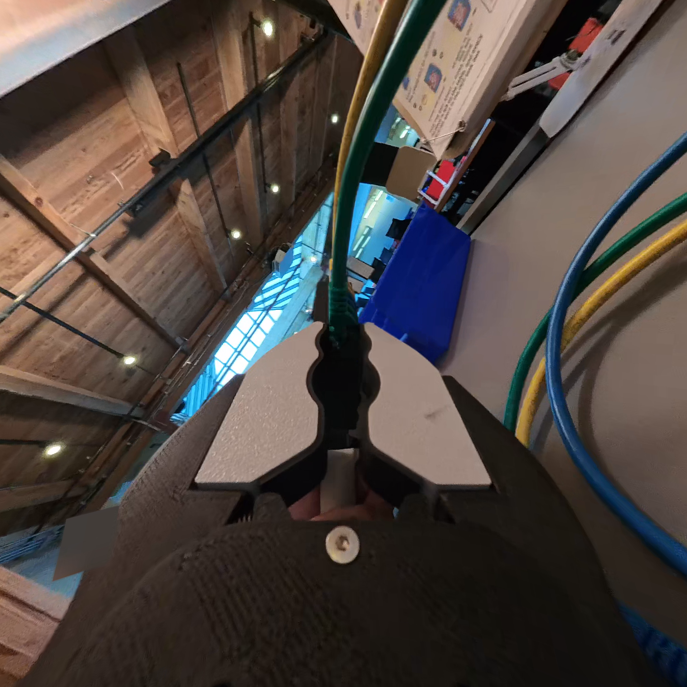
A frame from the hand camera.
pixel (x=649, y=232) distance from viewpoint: 126 millimetres
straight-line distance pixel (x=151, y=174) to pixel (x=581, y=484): 4085 millimetres
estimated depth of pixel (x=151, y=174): 3062 millimetres
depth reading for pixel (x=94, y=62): 2167 millimetres
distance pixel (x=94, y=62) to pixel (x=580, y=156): 3431 millimetres
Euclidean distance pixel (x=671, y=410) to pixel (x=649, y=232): 81 millimetres
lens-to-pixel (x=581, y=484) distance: 112 millimetres
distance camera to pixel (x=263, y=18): 3350 millimetres
